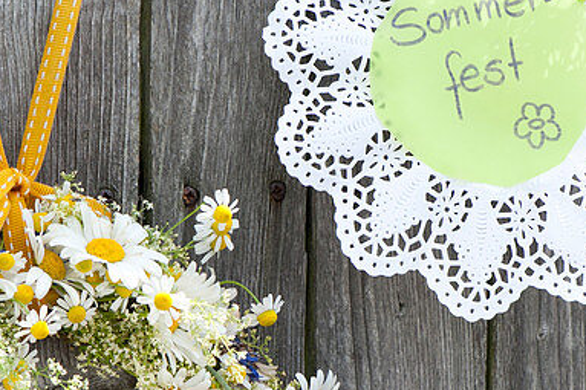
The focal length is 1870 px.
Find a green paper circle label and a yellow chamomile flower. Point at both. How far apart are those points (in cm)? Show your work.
Green paper circle label: pixel (487, 68), depth ≈ 86.7 cm
Yellow chamomile flower: pixel (106, 247), depth ≈ 81.1 cm
Offset in the image plane ≈ 19.4 cm
Depth offset = 86.7 − 81.1 = 5.6 cm
Straight-line distance = √(offset in the image plane² + depth offset²) = √(19.4² + 5.6²) = 20.2 cm
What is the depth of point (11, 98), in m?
0.851
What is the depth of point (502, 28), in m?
0.866
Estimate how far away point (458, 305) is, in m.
0.876
